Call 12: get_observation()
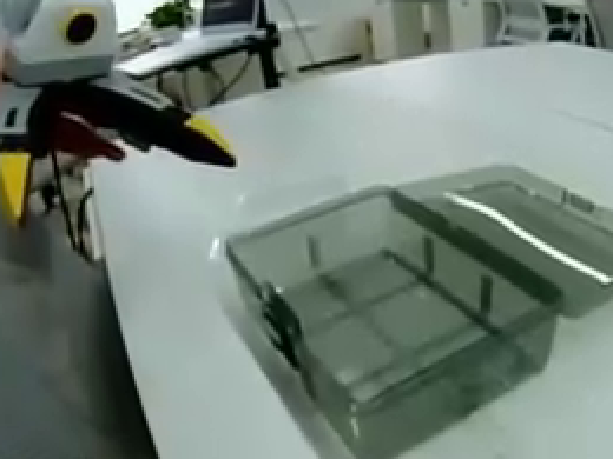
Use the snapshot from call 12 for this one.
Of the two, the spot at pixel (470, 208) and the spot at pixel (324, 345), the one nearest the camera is the spot at pixel (324, 345).
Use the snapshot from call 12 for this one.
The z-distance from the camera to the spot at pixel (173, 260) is 40 cm.
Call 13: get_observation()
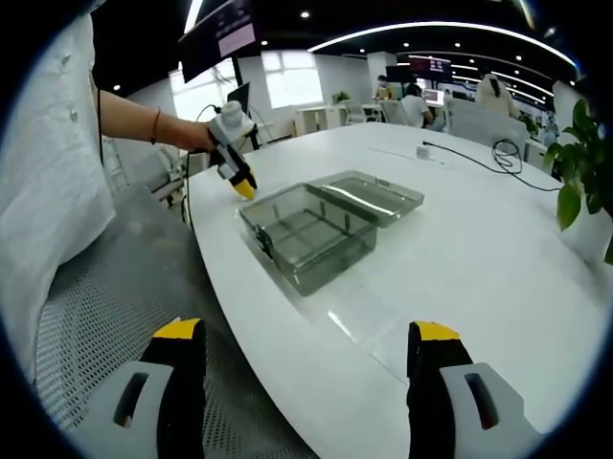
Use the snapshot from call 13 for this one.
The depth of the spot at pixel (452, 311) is 15 cm.
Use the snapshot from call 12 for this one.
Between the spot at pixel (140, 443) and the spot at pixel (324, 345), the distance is 12 cm.
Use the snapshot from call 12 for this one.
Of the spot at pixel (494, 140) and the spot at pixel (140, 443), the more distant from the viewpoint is the spot at pixel (494, 140).
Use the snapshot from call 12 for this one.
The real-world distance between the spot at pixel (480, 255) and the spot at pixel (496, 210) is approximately 8 cm.
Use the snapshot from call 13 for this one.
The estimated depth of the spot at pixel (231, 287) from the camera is 23 cm.
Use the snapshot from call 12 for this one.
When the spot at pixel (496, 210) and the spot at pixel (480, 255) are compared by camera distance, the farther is the spot at pixel (496, 210).
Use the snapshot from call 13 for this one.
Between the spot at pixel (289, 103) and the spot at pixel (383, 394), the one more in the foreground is the spot at pixel (383, 394).
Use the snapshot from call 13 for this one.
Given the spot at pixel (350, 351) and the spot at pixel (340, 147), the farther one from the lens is the spot at pixel (340, 147).
